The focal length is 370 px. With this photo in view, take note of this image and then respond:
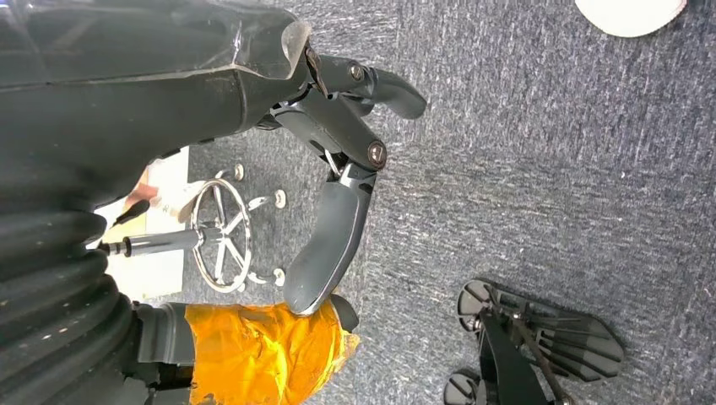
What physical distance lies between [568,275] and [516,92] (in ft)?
0.857

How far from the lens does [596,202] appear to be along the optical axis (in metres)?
0.461

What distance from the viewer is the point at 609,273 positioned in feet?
1.504

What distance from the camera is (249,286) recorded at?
0.940 metres

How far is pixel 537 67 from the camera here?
1.613ft

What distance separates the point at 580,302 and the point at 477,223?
0.561 ft

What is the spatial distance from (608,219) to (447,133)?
251 mm

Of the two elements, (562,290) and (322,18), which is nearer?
(562,290)

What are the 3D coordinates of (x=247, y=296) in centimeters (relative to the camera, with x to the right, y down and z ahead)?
(-29.1, 24.1, 95.8)

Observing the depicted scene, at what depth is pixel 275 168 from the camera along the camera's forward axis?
2.838ft

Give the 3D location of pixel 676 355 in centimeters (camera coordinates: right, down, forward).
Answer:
(37.2, 17.6, 42.4)

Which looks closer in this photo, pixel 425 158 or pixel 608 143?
pixel 608 143

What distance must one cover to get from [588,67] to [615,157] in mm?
117

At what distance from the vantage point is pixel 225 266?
0.952 metres

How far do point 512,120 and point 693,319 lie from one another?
317mm

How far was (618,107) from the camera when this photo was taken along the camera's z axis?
17.28 inches

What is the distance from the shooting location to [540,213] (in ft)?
1.653

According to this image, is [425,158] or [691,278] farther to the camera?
[425,158]

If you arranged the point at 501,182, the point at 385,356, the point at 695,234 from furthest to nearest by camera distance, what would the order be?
the point at 385,356 → the point at 501,182 → the point at 695,234

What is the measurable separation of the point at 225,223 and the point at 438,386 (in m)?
0.628

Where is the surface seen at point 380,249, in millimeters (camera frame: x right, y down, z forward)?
(41, 83, 686)

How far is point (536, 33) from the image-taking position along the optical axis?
48.9 cm

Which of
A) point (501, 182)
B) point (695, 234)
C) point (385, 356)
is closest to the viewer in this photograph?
point (695, 234)
